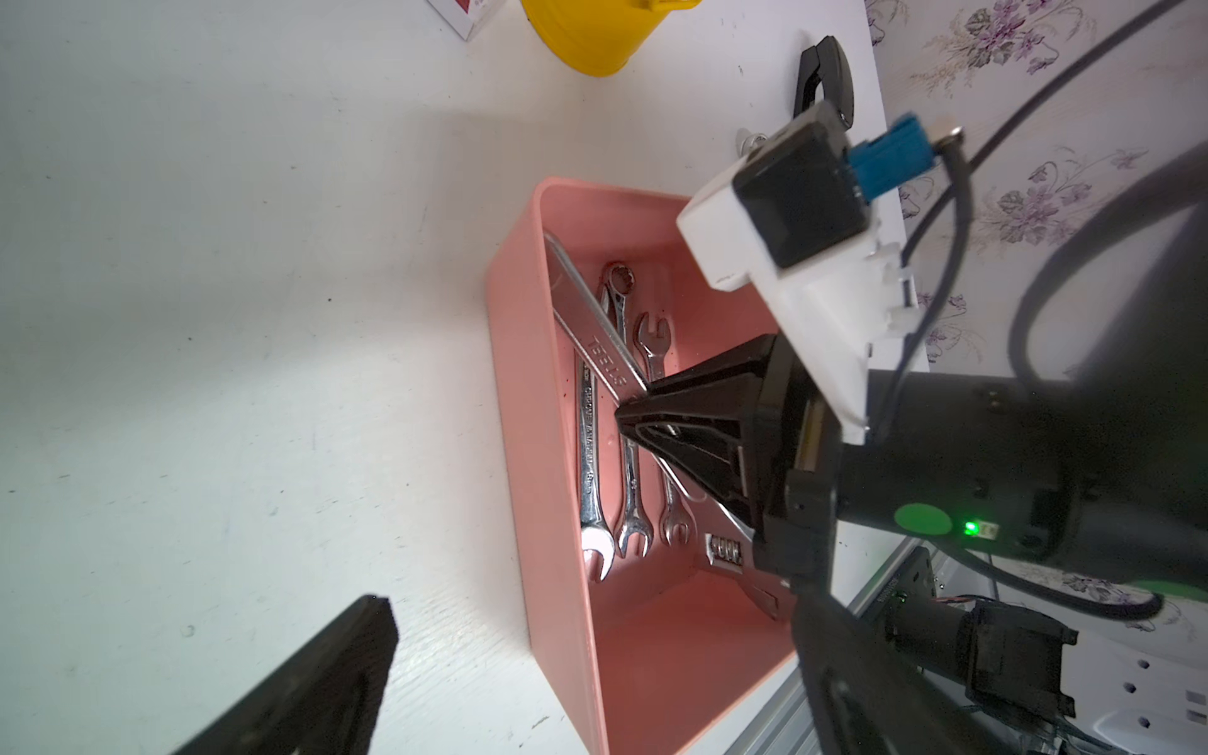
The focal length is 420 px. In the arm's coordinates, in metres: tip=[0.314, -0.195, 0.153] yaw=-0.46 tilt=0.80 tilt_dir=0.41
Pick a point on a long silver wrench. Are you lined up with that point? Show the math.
Long silver wrench: at (598, 342)
Going straight down, the gripper lands at: (443, 505)
Gap right in the picture ≈ 0.060 m
Gap up in the picture ≈ 0.077 m
Picture right, in the arm's axes = (cos(yaw), sin(yaw)) = (cos(-0.46), sin(-0.46)) = (0.896, -0.444)
Picture up, in the arm's axes = (-sin(yaw), cos(yaw)) = (0.444, 0.896)
Move = gap right × picture right + gap up × picture up = 0.060 × (0.896, -0.444) + 0.077 × (0.444, 0.896) = (0.088, 0.042) m
Goal = tip + move = (0.314, -0.195) + (0.088, 0.042) = (0.402, -0.153) m
Distance to move = √(0.088² + 0.042²) = 0.098 m
Lined up (within 0.02 m)? 0.098 ≥ 0.02, so no
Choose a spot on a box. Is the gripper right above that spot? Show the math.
Box: at (515, 418)
Going straight down, the gripper lands at: (443, 505)
Gap right in the picture ≈ 0.027 m
Gap up in the picture ≈ 0.041 m
Picture right, in the arm's axes = (cos(yaw), sin(yaw)) = (cos(-0.46), sin(-0.46)) = (0.896, -0.444)
Picture up, in the arm's axes = (-sin(yaw), cos(yaw)) = (0.444, 0.896)
Move = gap right × picture right + gap up × picture up = 0.027 × (0.896, -0.444) + 0.041 × (0.444, 0.896) = (0.042, 0.025) m
Goal = tip + move = (0.314, -0.195) + (0.042, 0.025) = (0.356, -0.170) m
Distance to move = √(0.042² + 0.025²) = 0.049 m
Lined up (within 0.02 m)? 0.049 ≥ 0.02, so no
